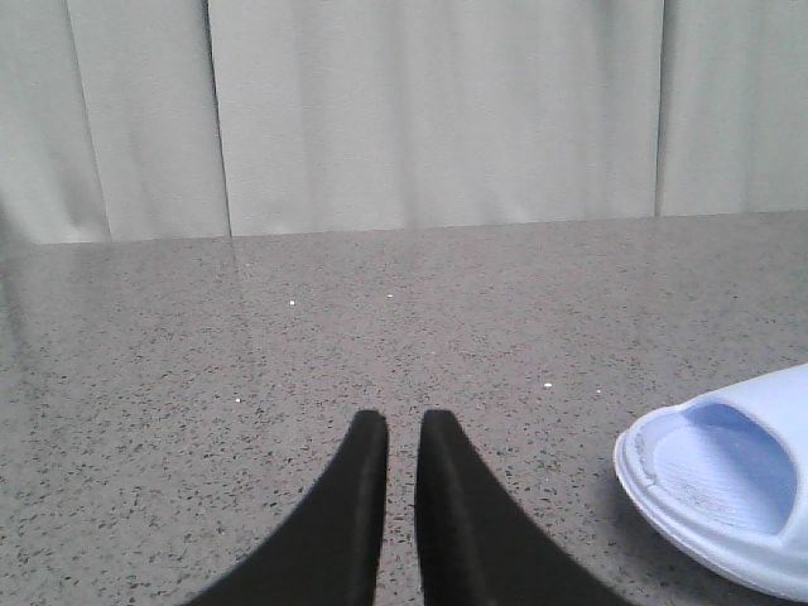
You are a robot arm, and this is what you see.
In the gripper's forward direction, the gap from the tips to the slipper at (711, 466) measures 10.2 centimeters.
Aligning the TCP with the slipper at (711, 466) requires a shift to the right.
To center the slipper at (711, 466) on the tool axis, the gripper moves 12.0 centimeters right and 8.1 centimeters down.
